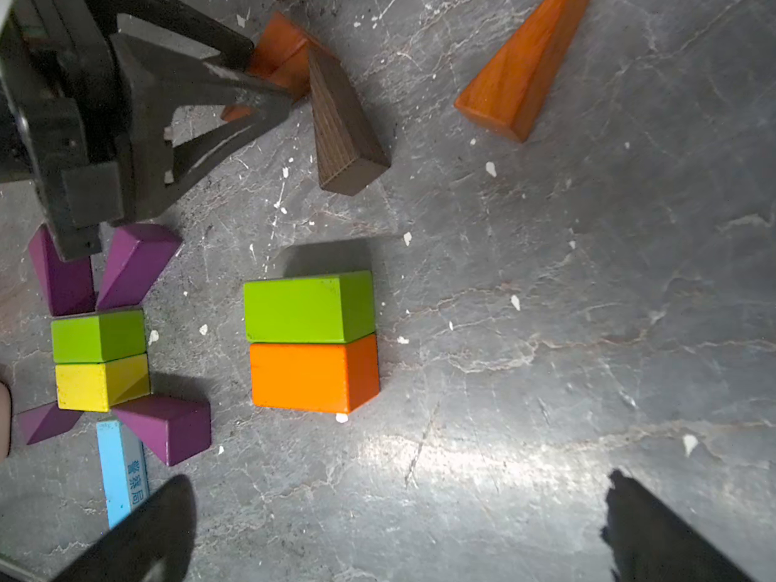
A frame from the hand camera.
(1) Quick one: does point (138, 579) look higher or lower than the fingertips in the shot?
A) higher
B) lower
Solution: B) lower
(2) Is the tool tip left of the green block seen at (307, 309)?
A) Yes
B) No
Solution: B) No
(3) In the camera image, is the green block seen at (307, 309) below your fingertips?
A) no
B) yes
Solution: A) no
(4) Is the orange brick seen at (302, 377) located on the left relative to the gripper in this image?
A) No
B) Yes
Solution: B) Yes
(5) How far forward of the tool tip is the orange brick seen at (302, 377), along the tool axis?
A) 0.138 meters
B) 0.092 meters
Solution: B) 0.092 meters
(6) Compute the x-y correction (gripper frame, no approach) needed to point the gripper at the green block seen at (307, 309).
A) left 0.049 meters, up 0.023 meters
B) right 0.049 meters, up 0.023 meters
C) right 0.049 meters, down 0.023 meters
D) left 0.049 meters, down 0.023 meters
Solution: D) left 0.049 meters, down 0.023 meters
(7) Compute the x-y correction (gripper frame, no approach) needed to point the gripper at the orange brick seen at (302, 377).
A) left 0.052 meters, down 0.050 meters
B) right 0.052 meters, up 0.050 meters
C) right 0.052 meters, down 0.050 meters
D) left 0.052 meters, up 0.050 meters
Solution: A) left 0.052 meters, down 0.050 meters
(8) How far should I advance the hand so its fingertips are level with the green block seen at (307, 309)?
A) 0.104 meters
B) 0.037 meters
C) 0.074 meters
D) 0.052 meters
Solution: A) 0.104 meters
